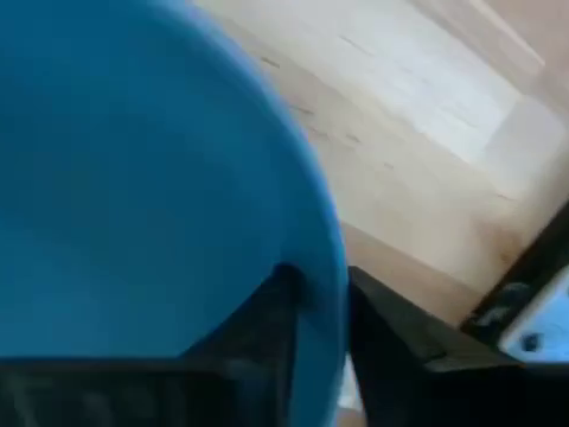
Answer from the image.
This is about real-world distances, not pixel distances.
The spot at pixel 141,342 lies at a distance from the spot at pixel 394,325 of about 9 cm.
The distance between the lens and the spot at pixel 141,342 is 13 cm.
From the lens, the spot at pixel 25,193 is about 11 cm away.
